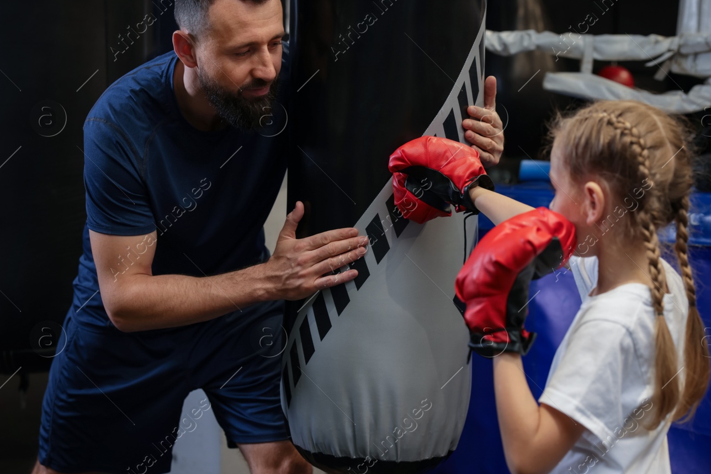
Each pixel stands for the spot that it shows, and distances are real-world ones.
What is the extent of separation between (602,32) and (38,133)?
3095 millimetres

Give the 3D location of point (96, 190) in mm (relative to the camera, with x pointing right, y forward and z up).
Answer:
(-449, 1298, 81)

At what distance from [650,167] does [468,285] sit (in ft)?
0.85

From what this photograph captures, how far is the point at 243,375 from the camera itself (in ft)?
4.89

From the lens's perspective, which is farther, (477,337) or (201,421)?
(201,421)

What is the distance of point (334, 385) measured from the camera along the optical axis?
43.6 inches

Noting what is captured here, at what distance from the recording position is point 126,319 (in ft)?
4.29

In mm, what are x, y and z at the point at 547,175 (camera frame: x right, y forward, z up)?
(644, 2461, 207)

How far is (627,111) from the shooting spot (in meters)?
0.92

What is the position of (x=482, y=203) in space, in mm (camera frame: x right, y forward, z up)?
(181, 1048, 47)

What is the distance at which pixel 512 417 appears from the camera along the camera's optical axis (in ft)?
2.74

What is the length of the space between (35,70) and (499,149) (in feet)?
3.26

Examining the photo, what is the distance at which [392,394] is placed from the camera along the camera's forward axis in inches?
42.5

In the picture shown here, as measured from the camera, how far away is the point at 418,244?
1.10 metres

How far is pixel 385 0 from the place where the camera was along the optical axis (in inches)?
41.2

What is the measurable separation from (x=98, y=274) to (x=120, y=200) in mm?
138

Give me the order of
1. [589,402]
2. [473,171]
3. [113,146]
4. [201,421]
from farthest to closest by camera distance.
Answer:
[201,421] → [113,146] → [473,171] → [589,402]

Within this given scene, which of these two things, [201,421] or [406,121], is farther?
[201,421]

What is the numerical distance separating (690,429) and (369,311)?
2.88ft

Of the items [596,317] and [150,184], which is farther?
[150,184]

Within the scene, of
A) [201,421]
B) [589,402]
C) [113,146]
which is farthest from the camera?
[201,421]

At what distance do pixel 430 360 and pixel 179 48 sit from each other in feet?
2.26

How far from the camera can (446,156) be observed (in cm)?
105
